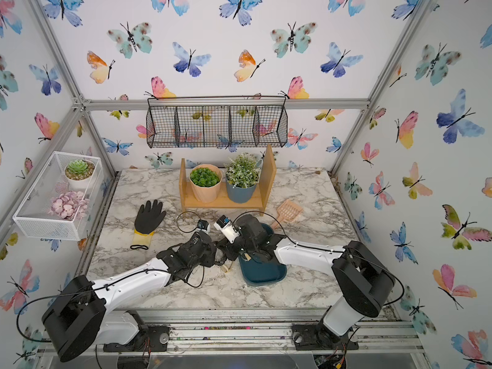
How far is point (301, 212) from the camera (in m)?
1.05
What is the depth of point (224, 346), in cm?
74.1
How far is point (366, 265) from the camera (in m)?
0.51
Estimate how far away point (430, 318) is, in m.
0.72
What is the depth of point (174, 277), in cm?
59.3
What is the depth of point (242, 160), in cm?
93.1
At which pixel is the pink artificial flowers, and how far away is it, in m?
(71, 204), 0.639 m
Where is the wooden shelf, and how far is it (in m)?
(270, 162), 0.856 m
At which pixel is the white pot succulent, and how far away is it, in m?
(78, 174), 0.727 m
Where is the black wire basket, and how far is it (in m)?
(263, 122), 0.996 m
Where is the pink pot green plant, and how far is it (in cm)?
(205, 180), 93.0 cm
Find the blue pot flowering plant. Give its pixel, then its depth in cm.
(242, 173), 90.2 cm
